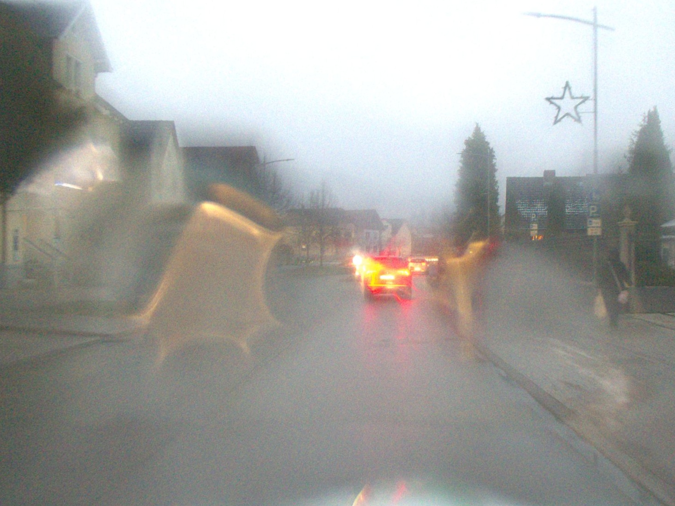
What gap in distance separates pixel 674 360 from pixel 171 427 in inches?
284

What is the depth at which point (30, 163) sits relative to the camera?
20406 millimetres

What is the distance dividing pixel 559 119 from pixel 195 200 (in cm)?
4739

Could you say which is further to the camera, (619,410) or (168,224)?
(168,224)

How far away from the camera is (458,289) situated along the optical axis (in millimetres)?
26301

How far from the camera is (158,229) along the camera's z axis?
49041mm

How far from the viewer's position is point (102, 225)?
40032 mm

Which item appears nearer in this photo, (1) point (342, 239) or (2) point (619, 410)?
(2) point (619, 410)

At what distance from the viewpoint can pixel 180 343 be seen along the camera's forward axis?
14253mm

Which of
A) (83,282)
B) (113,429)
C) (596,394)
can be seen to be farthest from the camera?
(83,282)

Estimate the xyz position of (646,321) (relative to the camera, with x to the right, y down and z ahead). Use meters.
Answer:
(7.14, 1.51, 16.89)

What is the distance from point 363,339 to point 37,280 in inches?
826

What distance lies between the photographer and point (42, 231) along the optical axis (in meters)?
33.4

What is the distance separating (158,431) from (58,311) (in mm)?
15390

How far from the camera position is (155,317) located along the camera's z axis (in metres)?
20.7

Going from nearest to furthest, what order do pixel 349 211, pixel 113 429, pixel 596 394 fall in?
pixel 113 429, pixel 596 394, pixel 349 211

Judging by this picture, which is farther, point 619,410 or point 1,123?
point 1,123

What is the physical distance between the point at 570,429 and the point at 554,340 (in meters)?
7.47

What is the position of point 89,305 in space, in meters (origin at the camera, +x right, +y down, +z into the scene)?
(-7.29, 1.47, 22.40)

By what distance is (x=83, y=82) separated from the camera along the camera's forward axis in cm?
3786

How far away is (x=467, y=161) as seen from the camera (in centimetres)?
5968

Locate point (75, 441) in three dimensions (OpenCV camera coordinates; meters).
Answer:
(-2.22, 1.52, 6.48)

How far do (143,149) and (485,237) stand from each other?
2504 cm
